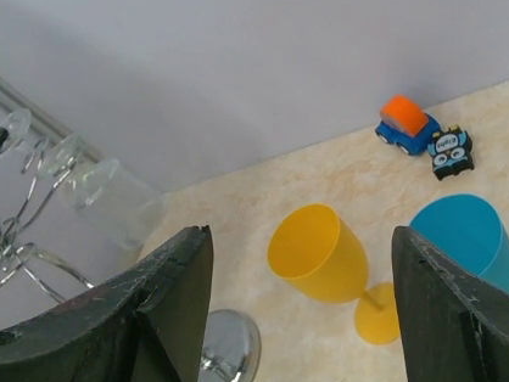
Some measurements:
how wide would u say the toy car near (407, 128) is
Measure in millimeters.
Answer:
approx. 77mm
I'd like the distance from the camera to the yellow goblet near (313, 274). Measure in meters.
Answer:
approx. 0.473m
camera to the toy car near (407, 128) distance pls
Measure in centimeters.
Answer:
approx. 69.4cm
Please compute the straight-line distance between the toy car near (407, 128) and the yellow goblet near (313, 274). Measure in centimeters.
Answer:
approx. 29.3cm
